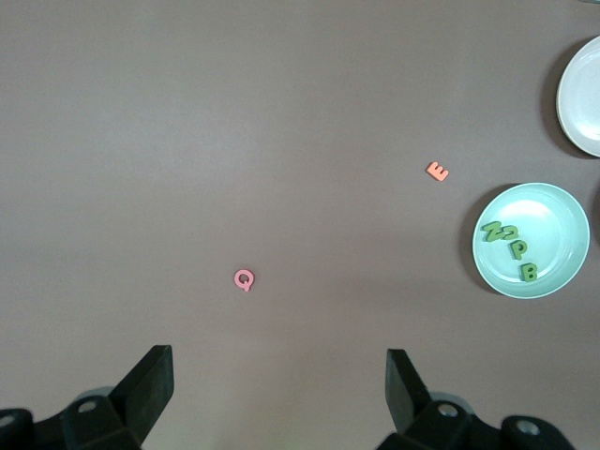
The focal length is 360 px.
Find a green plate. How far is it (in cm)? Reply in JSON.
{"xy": [548, 239], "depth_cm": 62.3}
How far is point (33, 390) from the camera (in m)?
0.662
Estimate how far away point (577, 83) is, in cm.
58.5
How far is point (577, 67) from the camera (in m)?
0.577
